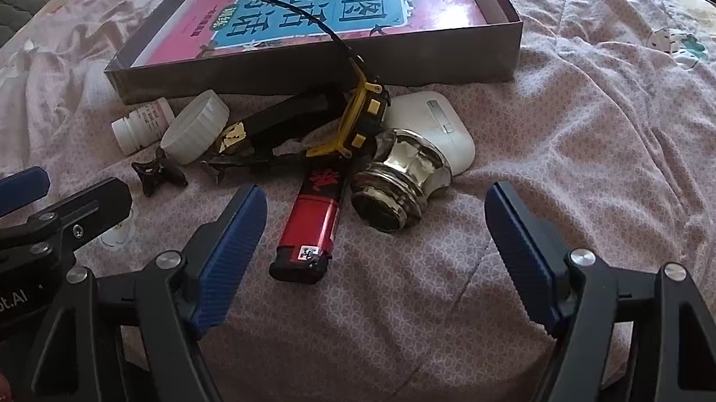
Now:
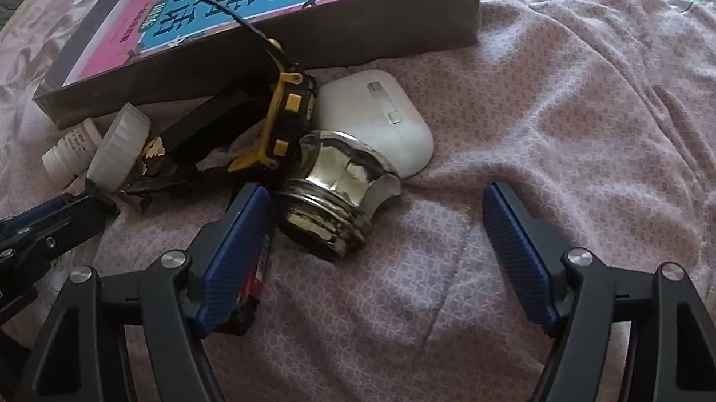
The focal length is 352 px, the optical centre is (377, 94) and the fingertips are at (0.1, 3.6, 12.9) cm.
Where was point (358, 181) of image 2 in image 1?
[424, 168]
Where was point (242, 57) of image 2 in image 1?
[320, 68]
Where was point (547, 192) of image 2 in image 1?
[553, 198]
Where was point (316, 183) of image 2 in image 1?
[391, 166]
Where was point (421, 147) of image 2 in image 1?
[466, 153]
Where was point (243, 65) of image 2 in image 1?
[322, 75]
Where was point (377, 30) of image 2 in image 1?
[437, 60]
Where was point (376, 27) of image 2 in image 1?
[437, 58]
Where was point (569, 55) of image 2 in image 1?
[586, 96]
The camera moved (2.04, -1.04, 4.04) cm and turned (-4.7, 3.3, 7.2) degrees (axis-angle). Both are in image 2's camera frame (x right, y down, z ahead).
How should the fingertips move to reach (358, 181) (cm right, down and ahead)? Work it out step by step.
Match in image 1: (424, 168)
Lens distortion: small
With the camera's turn undone = (424, 168) rotated by (4.7, -3.3, -7.2) degrees = (410, 133)
Shift in x = 410 - 358 = 52 px
Pixels from centre = 410 - 377 = 33 px
Depth = (focal length × move right - pixels from centre × move ahead) / shift = (352 × 2.04 - 33 × 4.04) / 52 = (718.08 - 133.32) / 52 = 584.76 / 52 = 11.2 cm
Right of the camera = (x - centre x) × depth / focal length = (358 - 377) × 11.2 / 352 = -0.6 cm
Down from the camera = (y - centre y) × depth / focal length = (181 - 94) × 11.2 / 352 = 2.8 cm
Offset = (right, down, depth) - fingertips = (-0.6, 2.8, 11.2) - (0.1, 3.6, 12.9) = (-0.7, -0.8, -1.7) cm
Between the fingers? maybe
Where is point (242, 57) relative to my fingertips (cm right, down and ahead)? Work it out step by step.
Match in image 1: (320, 68)
Lens distortion: too large to triangulate
Depth ≈ 16.3 cm
Right of the camera ≈ -6.7 cm
Down from the camera ≈ -1.8 cm
Offset = (right, down, depth) - fingertips = (-6.7, -1.8, 16.3) - (0.1, 3.6, 12.9) = (-6.8, -5.4, 3.4) cm
Between the fingers? no
